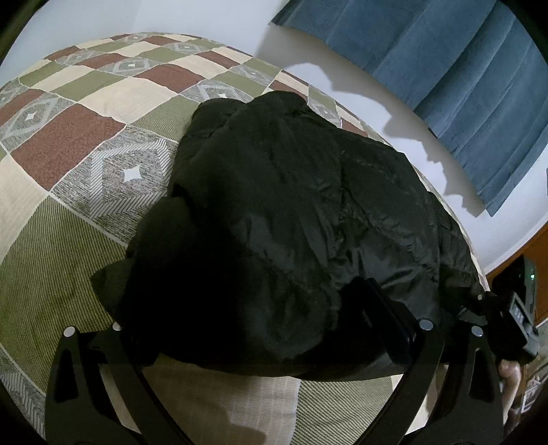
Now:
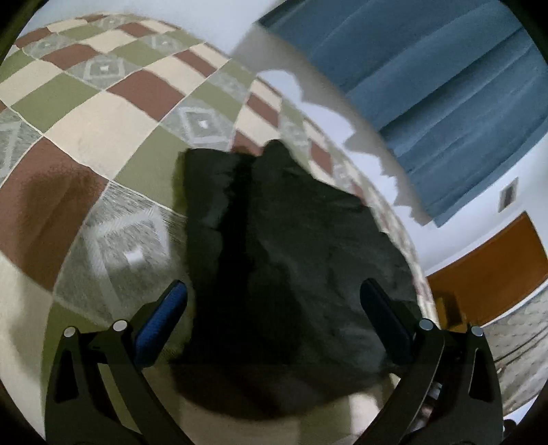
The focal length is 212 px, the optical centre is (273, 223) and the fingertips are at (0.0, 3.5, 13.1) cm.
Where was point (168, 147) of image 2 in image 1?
[185, 107]
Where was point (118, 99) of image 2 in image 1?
[142, 80]
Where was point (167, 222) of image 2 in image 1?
[170, 151]
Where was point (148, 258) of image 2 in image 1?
[144, 174]
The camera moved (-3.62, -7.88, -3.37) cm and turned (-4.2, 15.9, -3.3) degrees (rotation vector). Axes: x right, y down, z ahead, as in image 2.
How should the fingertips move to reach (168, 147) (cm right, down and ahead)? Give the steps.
Match in image 1: (185, 107)
Lens distortion: too large to triangulate
Depth by eye ≈ 19.7 cm
Right of the camera ≈ -11.2 cm
Down from the camera ≈ -8.2 cm
From the fingertips = (right, down, depth) - fingertips = (-11.2, -8.2, 19.7) - (0.0, 3.5, 13.1) = (-11.2, -11.7, 6.6) cm
Between the fingers? no
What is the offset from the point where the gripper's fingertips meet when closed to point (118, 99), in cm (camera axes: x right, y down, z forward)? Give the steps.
Match in image 1: (142, 80)
Lens distortion: too large to triangulate
Depth by eye ≈ 16.8 cm
Right of the camera ≈ -18.5 cm
Down from the camera ≈ -14.9 cm
From the fingertips = (right, down, depth) - fingertips = (-18.5, -14.9, 16.8) - (0.0, 3.5, 13.1) = (-18.5, -18.4, 3.7) cm
Between the fingers? no
